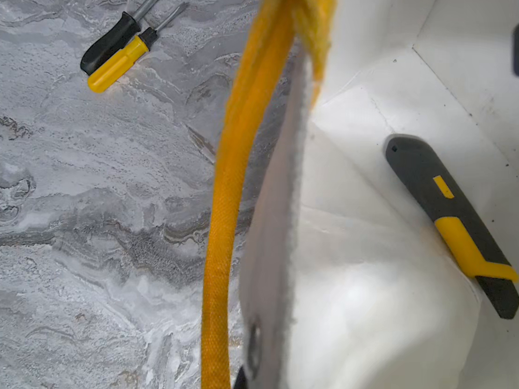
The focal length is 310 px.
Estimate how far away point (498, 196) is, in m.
0.270
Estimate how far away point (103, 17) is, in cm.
36.7
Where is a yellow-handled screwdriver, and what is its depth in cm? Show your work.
Location: (119, 63)
Edges: (90, 88), (188, 3)
Size in pixels = √((188 - 90)² + (88 - 3)²) = 130 px
Physical size ≈ 14.1 cm
Depth = focal length · physical size / size in pixels = 310 · 14.1 / 130 = 33.6 cm
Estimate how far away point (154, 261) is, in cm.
30.2
